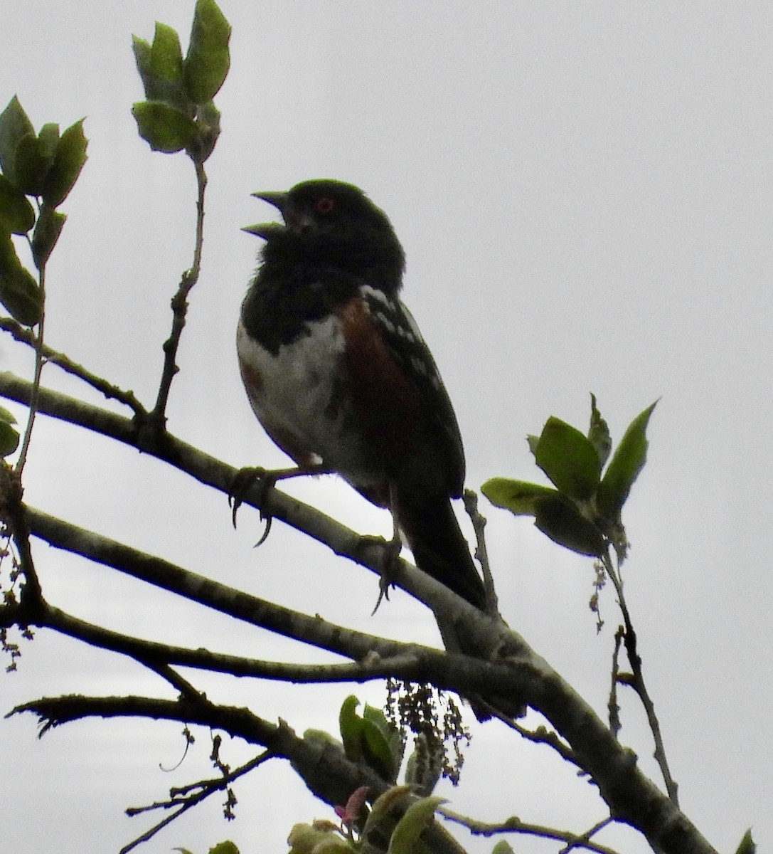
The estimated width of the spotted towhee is 0.06 meters.
